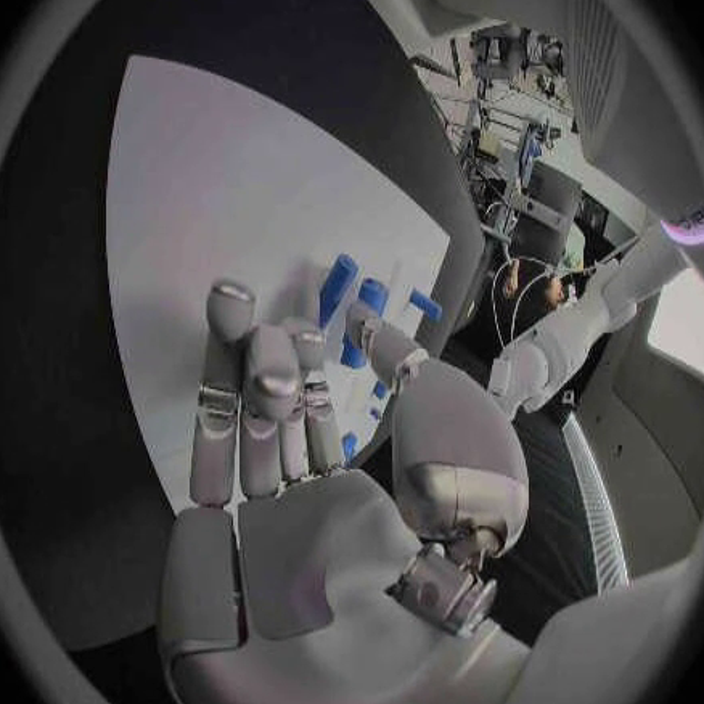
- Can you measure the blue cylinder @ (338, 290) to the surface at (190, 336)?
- 0.094 metres
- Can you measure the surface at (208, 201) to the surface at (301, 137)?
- 0.057 metres
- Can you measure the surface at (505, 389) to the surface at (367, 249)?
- 0.348 metres
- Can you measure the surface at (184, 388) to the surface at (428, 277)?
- 0.316 metres
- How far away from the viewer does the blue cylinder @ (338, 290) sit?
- 0.142 metres
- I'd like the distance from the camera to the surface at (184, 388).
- 0.104 metres
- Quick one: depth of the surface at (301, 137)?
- 0.093 metres
